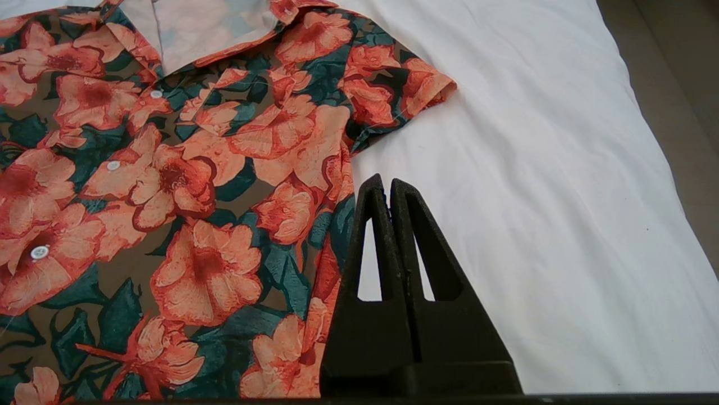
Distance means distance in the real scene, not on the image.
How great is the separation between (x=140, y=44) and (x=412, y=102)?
367 mm

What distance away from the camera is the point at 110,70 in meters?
0.457

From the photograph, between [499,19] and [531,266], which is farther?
[499,19]

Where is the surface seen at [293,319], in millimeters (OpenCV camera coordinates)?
(-53, 91, 282)

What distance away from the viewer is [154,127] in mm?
384

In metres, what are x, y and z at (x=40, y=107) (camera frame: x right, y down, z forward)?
(-0.376, -0.112, 0.415)

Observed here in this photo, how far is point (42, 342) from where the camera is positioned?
278mm

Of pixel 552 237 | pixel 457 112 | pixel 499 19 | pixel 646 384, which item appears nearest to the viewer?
pixel 646 384

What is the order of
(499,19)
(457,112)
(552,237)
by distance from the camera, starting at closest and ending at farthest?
(552,237)
(457,112)
(499,19)

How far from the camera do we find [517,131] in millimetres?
384

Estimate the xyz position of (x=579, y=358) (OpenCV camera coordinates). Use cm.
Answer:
(16.4, 11.6, 26.6)

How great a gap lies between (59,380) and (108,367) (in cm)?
3.4

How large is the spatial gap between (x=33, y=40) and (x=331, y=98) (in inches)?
16.36

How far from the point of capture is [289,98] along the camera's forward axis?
417 millimetres

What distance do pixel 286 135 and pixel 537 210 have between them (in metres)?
0.259

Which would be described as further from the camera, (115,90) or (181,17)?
(181,17)

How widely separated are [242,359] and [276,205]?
13.7 cm

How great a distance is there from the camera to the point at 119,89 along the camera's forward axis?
0.421m

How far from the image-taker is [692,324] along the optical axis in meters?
0.284

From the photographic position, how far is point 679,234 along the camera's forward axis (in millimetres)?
327

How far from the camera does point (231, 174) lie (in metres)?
0.364

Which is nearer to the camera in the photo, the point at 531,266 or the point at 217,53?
the point at 531,266

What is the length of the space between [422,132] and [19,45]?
54.0 centimetres
